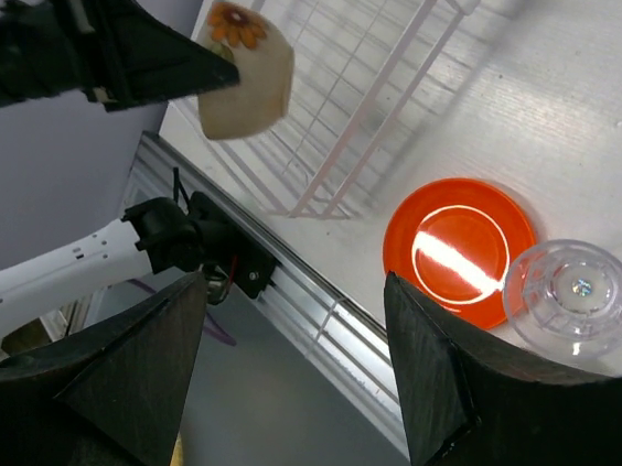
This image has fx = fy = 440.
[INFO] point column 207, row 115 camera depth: 34.0 cm.
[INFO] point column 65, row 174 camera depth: 72.5 cm.
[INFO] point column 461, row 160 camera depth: 43.4 cm.
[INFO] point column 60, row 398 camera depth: 6.3 cm.
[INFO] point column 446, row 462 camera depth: 8.1 cm.
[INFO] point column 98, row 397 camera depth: 7.5 cm.
